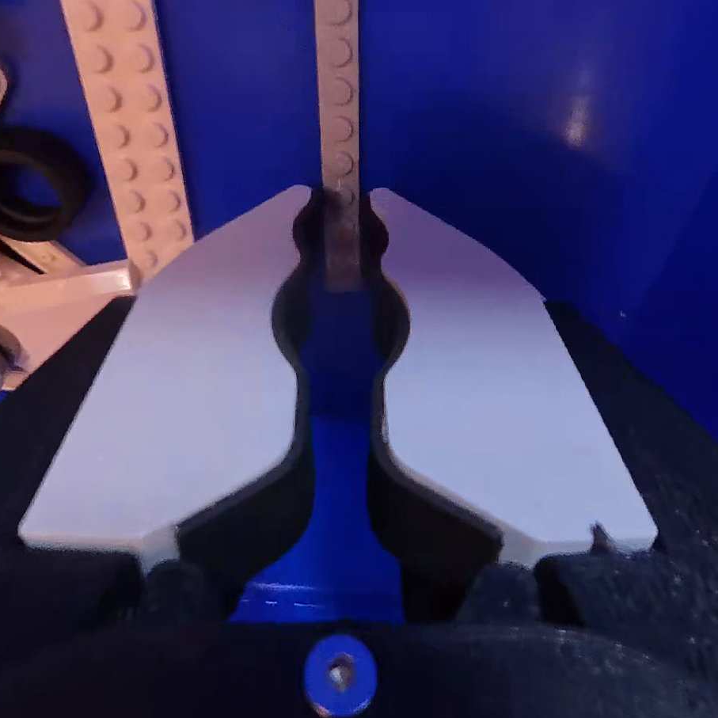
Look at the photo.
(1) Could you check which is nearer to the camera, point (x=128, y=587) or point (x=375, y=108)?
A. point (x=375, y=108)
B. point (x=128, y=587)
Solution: B
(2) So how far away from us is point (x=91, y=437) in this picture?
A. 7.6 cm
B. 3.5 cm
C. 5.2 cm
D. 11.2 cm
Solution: A
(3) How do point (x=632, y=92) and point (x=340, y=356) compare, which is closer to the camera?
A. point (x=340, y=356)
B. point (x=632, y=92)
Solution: B
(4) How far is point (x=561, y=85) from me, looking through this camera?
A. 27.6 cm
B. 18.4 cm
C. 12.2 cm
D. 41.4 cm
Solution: C
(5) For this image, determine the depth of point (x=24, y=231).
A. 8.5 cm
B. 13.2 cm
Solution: B
